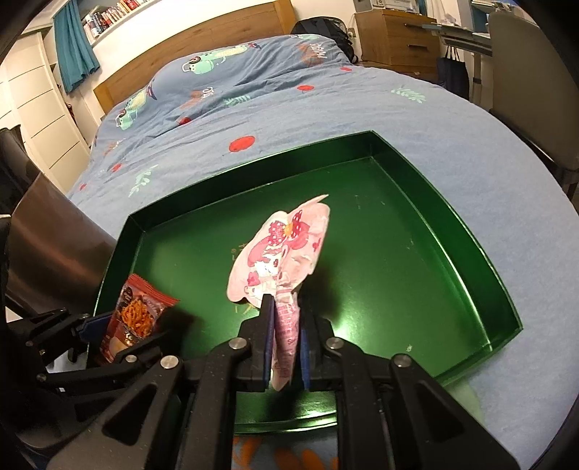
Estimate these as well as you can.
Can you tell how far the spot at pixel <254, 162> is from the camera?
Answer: Its depth is about 8.3 in.
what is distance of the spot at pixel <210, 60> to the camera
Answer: Close to 28.1 in.
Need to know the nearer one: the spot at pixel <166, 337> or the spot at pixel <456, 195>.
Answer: The spot at pixel <166, 337>.
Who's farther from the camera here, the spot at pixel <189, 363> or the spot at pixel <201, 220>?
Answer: The spot at pixel <201, 220> is the farther one.
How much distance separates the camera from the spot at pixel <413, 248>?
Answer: It's about 5.6 in away.
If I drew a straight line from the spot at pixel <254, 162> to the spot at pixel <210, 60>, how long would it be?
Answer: Around 37.1 in, point to point.
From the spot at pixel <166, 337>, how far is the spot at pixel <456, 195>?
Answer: Around 10.2 in.
